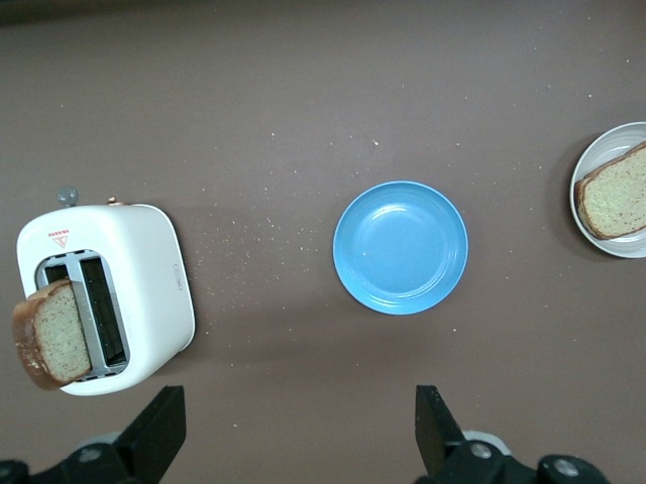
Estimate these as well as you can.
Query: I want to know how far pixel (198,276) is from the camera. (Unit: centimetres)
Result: The camera is 60.5 centimetres from pixel (198,276).
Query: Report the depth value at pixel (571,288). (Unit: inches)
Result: Estimated at 23.7 inches.
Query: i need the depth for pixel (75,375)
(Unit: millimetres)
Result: Its depth is about 424 millimetres.
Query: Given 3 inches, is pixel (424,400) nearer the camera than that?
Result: no
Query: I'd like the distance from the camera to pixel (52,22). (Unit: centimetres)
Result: It's about 57.3 centimetres away.
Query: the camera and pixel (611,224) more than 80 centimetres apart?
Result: no
